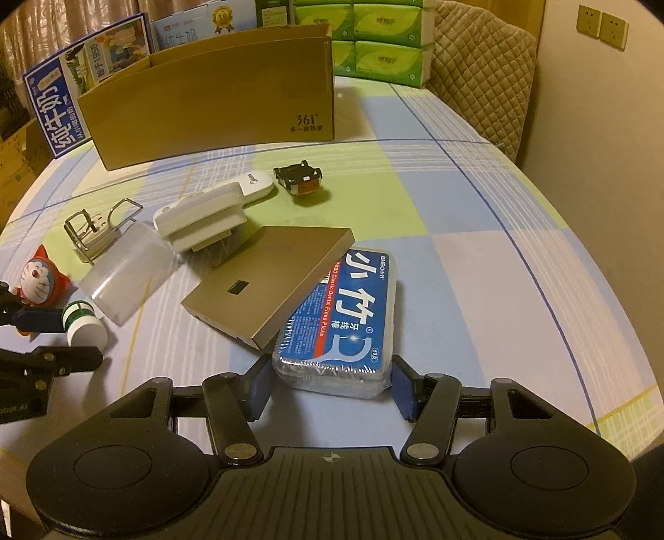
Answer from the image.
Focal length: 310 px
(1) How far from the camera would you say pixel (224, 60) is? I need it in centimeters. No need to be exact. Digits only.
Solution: 24
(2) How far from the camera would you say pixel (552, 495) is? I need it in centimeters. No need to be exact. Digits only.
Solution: 4
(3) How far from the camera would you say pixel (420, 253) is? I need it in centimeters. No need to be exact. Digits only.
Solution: 22
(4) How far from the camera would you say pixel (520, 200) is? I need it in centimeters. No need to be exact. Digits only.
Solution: 26
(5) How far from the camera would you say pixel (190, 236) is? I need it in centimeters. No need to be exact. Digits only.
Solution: 18
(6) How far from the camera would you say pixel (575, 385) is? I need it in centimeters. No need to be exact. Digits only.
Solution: 15
